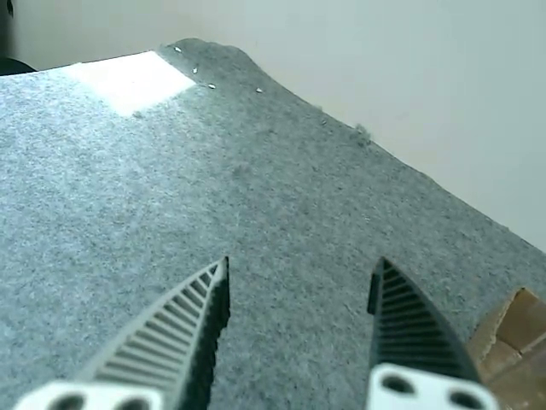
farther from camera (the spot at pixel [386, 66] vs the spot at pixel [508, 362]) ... spot at pixel [386, 66]
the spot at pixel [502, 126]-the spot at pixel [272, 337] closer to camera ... spot at pixel [272, 337]
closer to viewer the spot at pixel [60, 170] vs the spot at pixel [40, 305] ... spot at pixel [40, 305]
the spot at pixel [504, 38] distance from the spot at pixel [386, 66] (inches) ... 5.2
